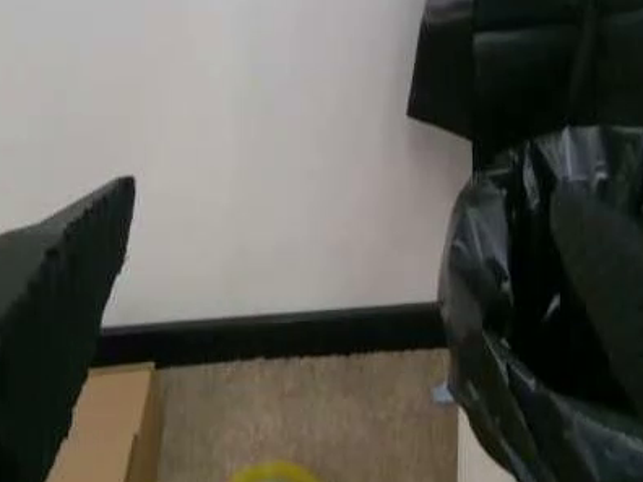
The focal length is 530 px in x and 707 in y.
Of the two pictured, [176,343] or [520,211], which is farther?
[176,343]

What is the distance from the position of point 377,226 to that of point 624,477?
0.39 meters

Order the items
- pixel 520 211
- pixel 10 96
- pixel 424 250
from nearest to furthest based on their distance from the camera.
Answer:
pixel 520 211 < pixel 10 96 < pixel 424 250

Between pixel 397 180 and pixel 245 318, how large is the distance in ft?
0.75

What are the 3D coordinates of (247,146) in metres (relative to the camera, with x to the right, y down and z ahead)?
(-0.079, -0.076, 0.558)

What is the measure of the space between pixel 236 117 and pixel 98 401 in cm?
26.9

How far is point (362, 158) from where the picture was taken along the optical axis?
1.862 feet

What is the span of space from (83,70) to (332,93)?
25.5 cm

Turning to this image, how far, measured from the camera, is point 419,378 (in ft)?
2.12

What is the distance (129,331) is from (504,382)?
0.52 m

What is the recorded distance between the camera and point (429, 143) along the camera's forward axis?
56.3cm

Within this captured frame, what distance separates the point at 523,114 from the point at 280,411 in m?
0.36

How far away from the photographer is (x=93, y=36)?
0.50m

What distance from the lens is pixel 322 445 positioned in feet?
1.94

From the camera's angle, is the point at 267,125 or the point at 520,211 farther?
the point at 267,125

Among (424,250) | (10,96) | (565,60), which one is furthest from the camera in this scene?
(424,250)

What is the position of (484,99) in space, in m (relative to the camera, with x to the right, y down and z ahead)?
(0.143, -0.093, 0.458)

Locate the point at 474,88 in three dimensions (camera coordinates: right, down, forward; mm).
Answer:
(134, -100, 457)

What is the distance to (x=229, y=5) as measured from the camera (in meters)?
0.49

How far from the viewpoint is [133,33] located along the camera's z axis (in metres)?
0.50

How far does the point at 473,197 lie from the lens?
0.36 meters

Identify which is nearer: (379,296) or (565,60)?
(565,60)

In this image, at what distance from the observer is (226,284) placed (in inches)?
24.95
